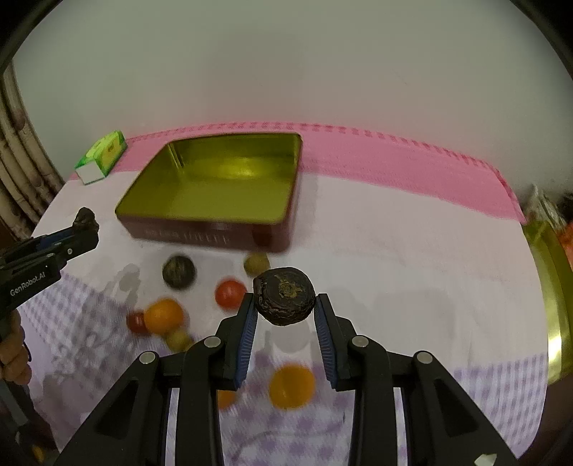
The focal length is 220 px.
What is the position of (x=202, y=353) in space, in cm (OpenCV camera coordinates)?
(-3.0, 3.9, 6.8)

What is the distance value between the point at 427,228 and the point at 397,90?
26.6 centimetres

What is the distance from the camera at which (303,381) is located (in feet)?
0.47

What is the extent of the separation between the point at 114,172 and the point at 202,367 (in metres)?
0.54

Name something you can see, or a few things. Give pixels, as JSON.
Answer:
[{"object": "gold tin lid", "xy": [551, 304]}]

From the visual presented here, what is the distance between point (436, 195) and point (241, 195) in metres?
0.30

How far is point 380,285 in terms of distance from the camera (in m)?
0.21

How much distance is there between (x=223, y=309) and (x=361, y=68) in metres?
0.43

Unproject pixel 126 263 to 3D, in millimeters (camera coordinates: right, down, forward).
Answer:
(-215, 27, 240)

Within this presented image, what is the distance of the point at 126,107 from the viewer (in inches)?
15.39

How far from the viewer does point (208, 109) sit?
1.311 feet

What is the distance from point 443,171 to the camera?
1.015 ft

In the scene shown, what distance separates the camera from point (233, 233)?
21.7 centimetres

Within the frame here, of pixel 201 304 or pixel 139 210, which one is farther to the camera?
pixel 139 210

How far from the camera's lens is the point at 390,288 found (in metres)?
0.21

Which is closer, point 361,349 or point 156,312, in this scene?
point 361,349

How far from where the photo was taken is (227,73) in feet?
1.08
